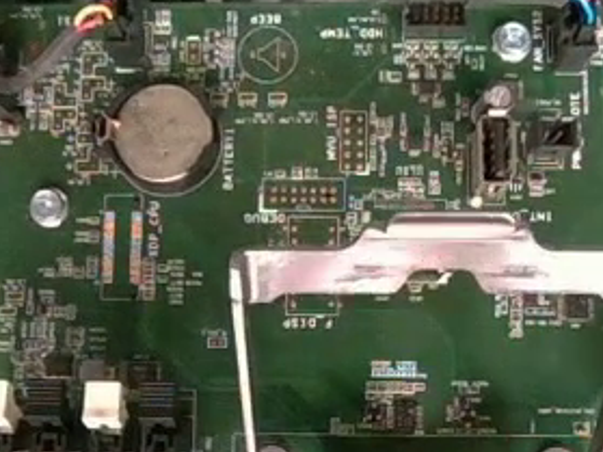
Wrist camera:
Between the cpu cover seen at (446, 254) and point (446, 329), the one more in the foreground is the cpu cover seen at (446, 254).
Going straight from point (452, 450) to point (454, 392) covers 1 centimetre.
Going straight from point (461, 448) to the cpu cover seen at (446, 254) covers 6 centimetres.
From the viewpoint, point (461, 448) is farther than point (342, 258) by approximately 4 centimetres.
